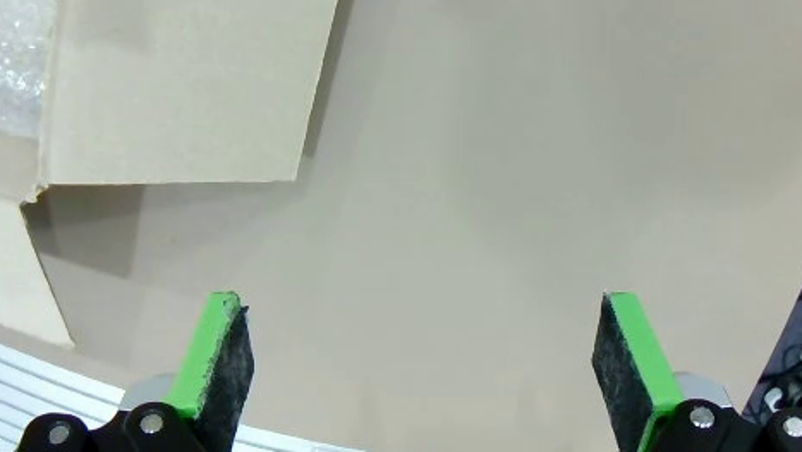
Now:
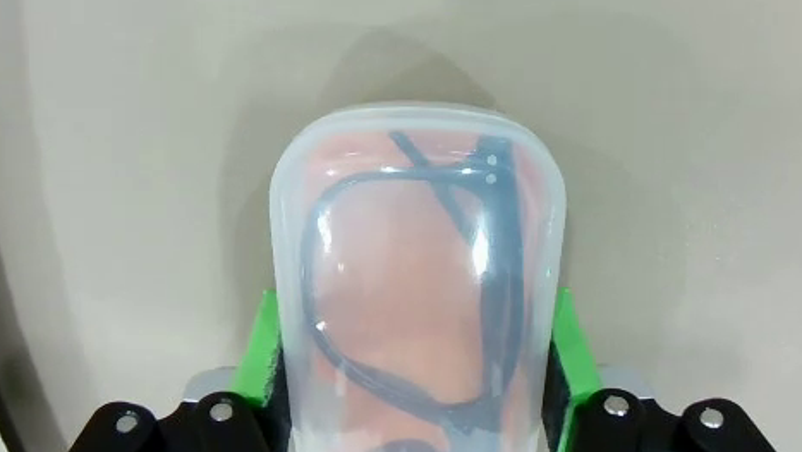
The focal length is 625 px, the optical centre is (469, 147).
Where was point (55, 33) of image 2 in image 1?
out of view
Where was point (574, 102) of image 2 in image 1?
out of view
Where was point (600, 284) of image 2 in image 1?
out of view
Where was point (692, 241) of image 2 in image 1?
out of view
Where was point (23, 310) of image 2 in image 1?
out of view
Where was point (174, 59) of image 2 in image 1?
out of view
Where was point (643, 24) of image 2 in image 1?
out of view
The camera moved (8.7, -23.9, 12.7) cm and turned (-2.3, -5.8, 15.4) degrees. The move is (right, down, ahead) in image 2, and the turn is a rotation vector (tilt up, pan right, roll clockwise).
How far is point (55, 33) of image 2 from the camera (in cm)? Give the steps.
Match in image 1: out of view, so can't triangulate
Depth: about 13.3 cm
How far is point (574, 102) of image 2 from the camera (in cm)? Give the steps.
Match in image 1: out of view, so can't triangulate
Depth: about 14.6 cm
